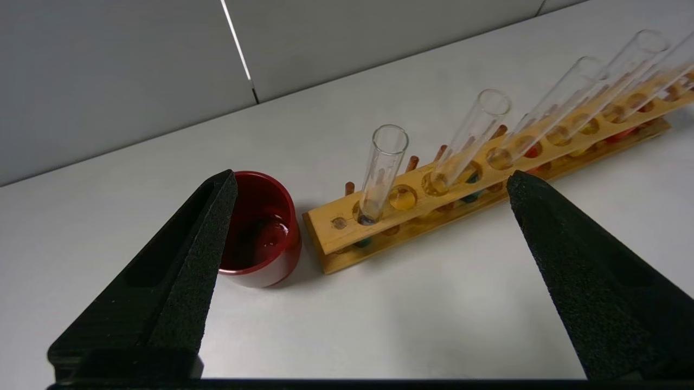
- more distant of the spot at x=186, y=91 / the spot at x=410, y=210: the spot at x=186, y=91
- measured depth of the spot at x=673, y=356: 6.2 cm
- sensor-to-spot at x=129, y=47 distance: 29.9 cm
- range to the spot at x=32, y=277: 33.7 cm
- camera-to-spot at x=262, y=300 distance: 32.5 cm
- Euclidean the spot at x=32, y=277–the spot at x=410, y=210: 36.7 cm
- sensor-to-spot at x=370, y=187 distance: 22.5 cm
